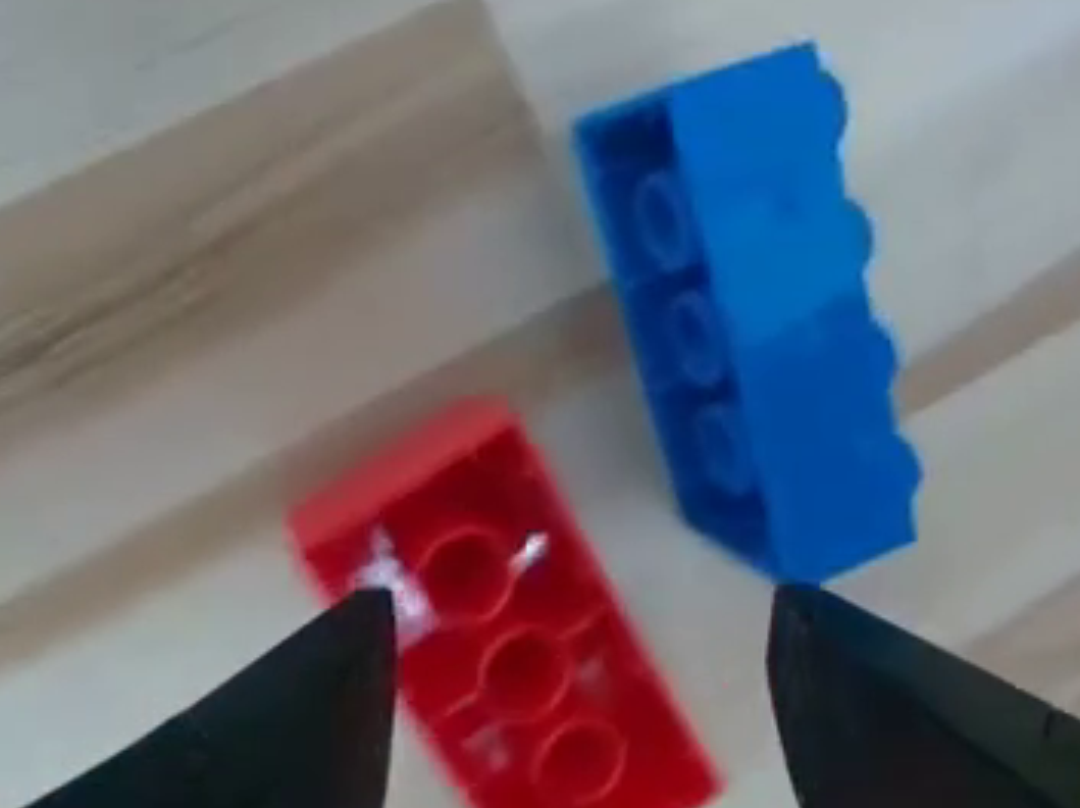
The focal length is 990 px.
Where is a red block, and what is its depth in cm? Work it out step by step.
Location: (533, 690)
Opposite edges: (415, 713), (611, 588)
Apparent size = √((611 − 415)² + (713 − 588)²) = 232 px
True size ≈ 3.0 cm
Distance = focal length × true size / apparent size = 990 × 3.0 / 232 = 12.8 cm
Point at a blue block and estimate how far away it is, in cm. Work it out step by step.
Location: (732, 221)
Opposite edges: (696, 78), (837, 572)
Apparent size = √((837 − 696)² + (572 − 78)²) = 514 px
True size ≈ 6.2 cm
Distance = focal length × true size / apparent size = 990 × 6.2 / 514 = 11.9 cm
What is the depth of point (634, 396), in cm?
14.5
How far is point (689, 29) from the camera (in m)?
0.135
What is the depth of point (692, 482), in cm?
14.4
